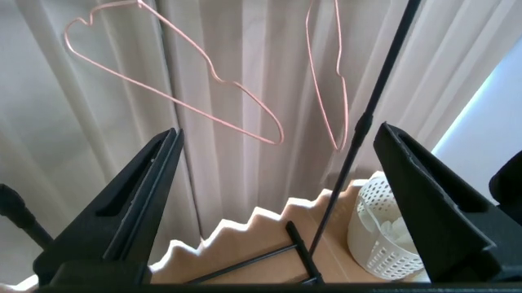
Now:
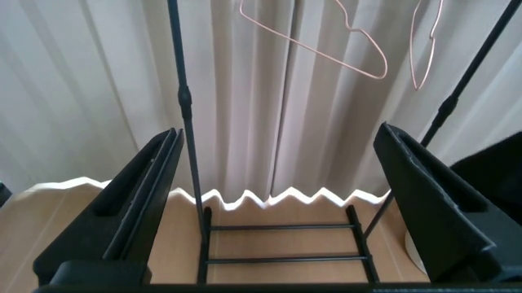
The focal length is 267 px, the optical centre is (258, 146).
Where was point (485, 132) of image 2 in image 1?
[397, 122]
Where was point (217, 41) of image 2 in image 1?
[62, 90]
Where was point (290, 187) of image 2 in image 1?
[222, 219]
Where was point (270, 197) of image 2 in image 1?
[202, 240]
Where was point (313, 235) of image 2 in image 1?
[257, 269]
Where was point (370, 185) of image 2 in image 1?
[304, 195]
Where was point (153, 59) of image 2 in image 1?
out of view
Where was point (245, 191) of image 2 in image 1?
[172, 242]
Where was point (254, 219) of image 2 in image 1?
[188, 273]
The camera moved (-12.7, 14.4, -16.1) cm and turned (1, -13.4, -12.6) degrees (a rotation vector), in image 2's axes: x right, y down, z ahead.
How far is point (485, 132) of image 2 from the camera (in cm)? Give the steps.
In image 1: (397, 122)
Lens distortion: small
Corrected for the turn = (397, 122) rotated by (-1, 13.4, 12.6) degrees = (491, 167)
Shift in y = 167 - 132 = 35 px
Pixels from centre = 167 - 146 = 21 px
Depth = (focal length × move down - pixels from centre × move ahead) / shift = (267 × 14.4 - 21 × (-16.1)) / 35 = (3844.8 - (-338.1)) / 35 = 4182.9 / 35 = 119.5 cm
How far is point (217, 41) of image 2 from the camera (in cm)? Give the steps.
In image 1: (62, 90)
Lens distortion: small
Corrected for the turn = (62, 90) rotated by (-1, 13.4, 12.6) degrees = (159, 71)
Shift in x = 159 - 217 = -58 px
Pixels from centre = 159 - 258 = -99 px
Depth = (focal length × move right - pixels from centre × move ahead) / shift = (267 × (-12.7) - (-99) × (-16.1)) / (-58) = (-3390.9 - 1593.9) / (-58) = -4984.8 / (-58) = 85.9 cm
